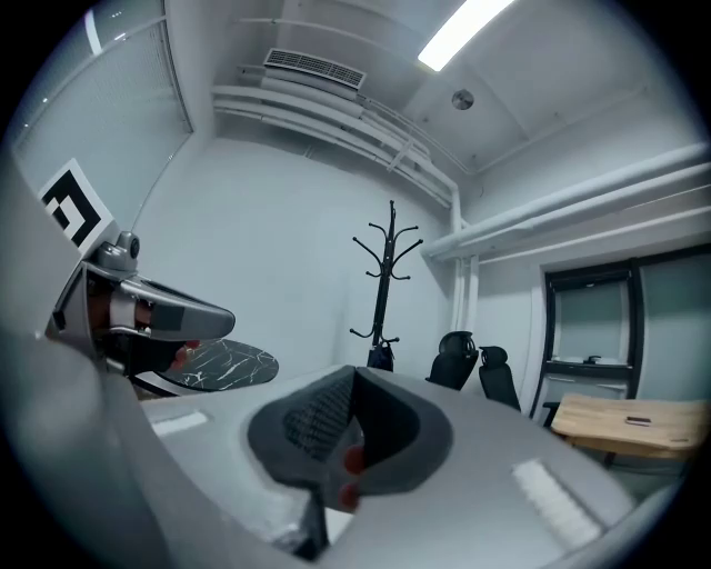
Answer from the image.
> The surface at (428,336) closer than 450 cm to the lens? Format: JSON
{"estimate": true}
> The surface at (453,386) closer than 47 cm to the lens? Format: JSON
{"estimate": false}
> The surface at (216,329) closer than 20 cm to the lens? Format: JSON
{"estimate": true}
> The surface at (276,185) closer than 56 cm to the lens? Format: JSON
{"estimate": false}
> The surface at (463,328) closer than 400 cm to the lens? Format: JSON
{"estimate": true}
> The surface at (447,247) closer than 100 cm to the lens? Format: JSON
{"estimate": false}
